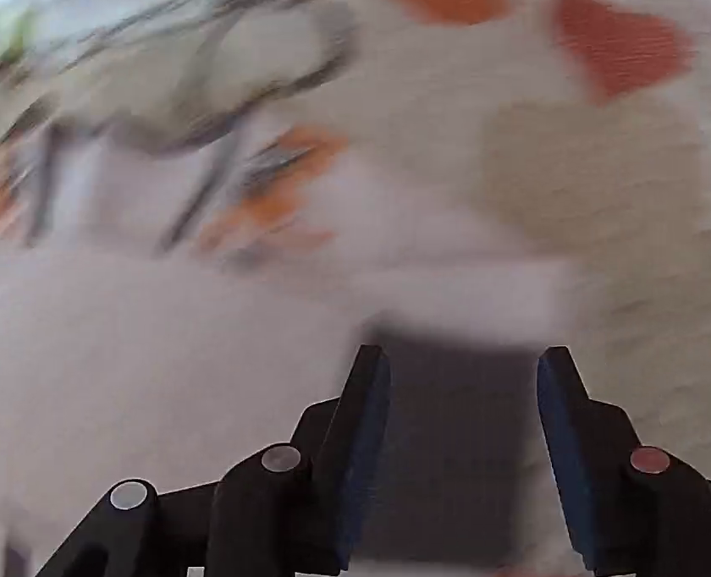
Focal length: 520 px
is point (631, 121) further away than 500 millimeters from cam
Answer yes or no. no
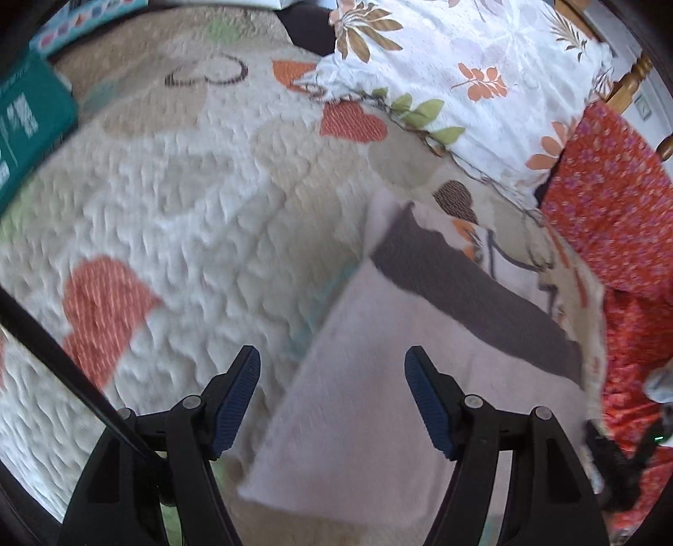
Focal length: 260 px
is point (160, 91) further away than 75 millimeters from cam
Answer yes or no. yes
